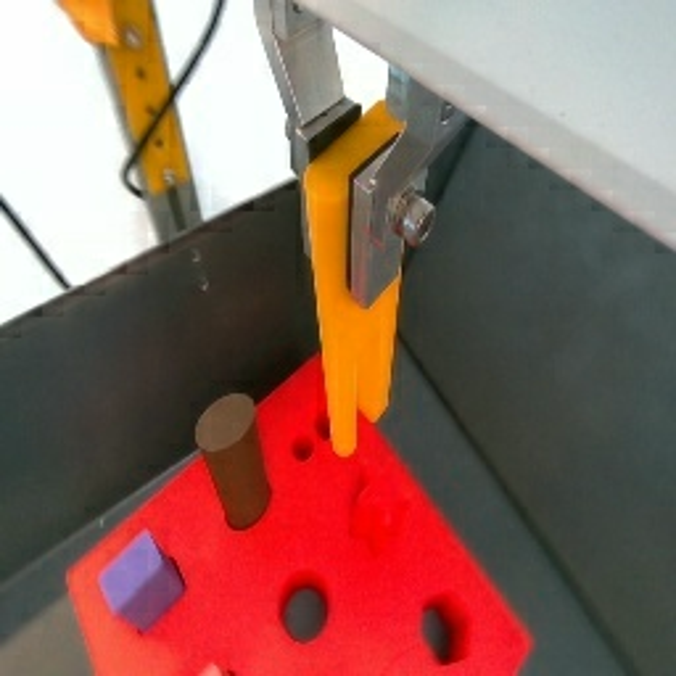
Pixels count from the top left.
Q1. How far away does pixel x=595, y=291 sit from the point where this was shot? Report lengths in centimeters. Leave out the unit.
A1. 33.4

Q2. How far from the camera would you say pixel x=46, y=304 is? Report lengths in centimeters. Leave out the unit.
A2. 26.9

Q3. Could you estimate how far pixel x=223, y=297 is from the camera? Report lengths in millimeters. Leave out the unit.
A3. 339

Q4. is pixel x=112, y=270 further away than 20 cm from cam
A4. yes

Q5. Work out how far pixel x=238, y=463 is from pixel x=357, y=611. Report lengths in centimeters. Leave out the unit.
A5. 11.9

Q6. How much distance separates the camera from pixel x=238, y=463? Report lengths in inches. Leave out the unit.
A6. 9.5

